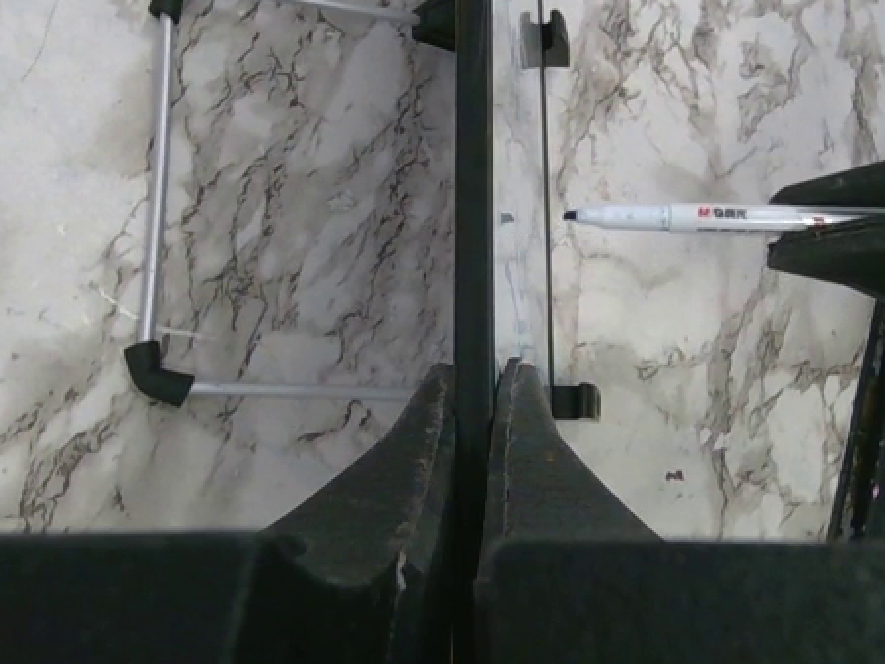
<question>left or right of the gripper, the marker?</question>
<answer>Right.</answer>
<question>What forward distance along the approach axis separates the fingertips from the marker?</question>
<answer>10 cm.</answer>
